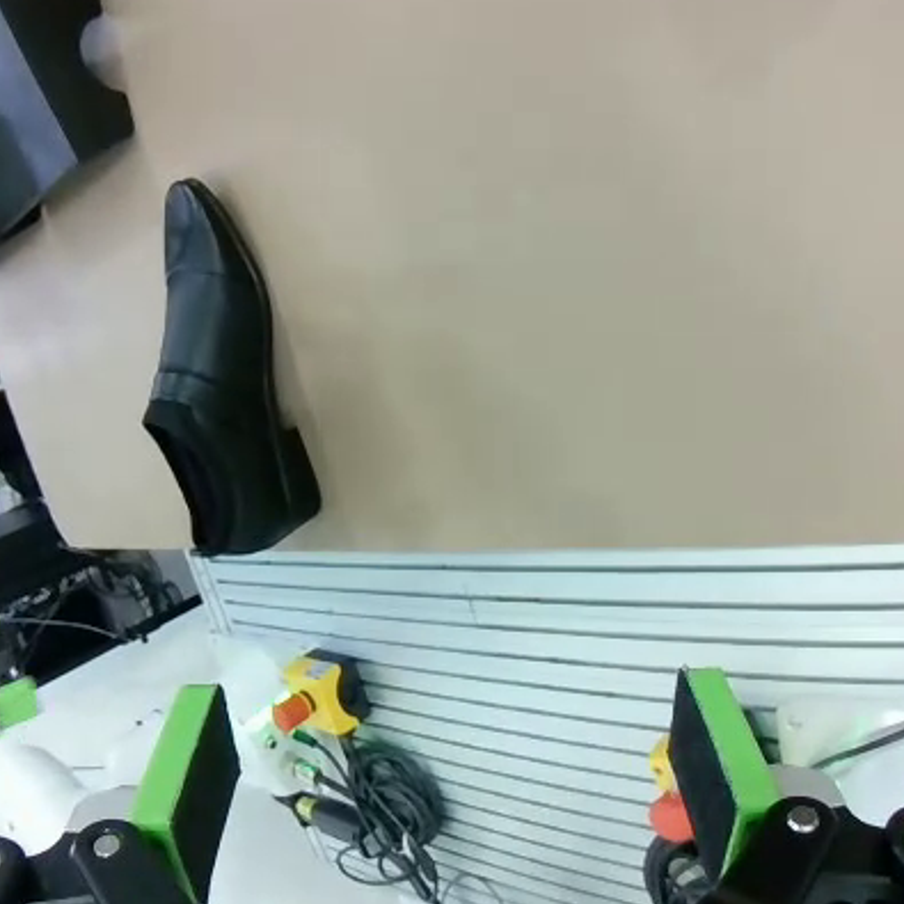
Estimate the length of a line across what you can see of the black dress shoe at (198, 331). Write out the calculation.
Actual size ≈ 26.4 cm
Endpoints: (164, 201), (256, 550)
Size in the image = sqrt((256 - 164)^2 + (550 - 201)^2) = 361 px
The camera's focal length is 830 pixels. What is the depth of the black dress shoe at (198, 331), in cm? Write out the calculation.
Depth = focal length * actual size / size in the image = 830 * 26.4 / 361 = 60.7 cm
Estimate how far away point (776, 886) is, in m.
0.09
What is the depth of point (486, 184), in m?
0.43
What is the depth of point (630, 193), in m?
0.38
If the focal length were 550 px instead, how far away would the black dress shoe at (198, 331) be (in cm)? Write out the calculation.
Depth = focal length * actual size / size in the image = 550 * 26.4 / 361 = 40.2 cm
